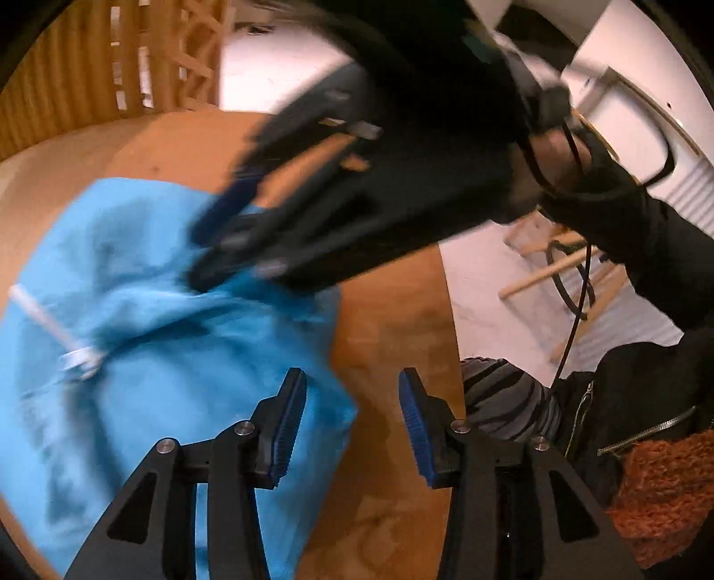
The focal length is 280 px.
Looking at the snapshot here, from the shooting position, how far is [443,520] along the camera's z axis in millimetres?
127
